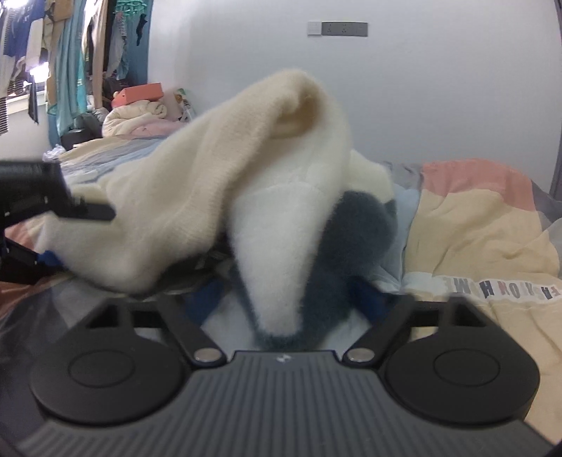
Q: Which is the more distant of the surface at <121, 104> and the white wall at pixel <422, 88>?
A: the surface at <121, 104>
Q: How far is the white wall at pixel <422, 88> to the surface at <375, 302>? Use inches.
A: 56.4 in
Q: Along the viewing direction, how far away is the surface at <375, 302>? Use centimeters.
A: 10.8 cm
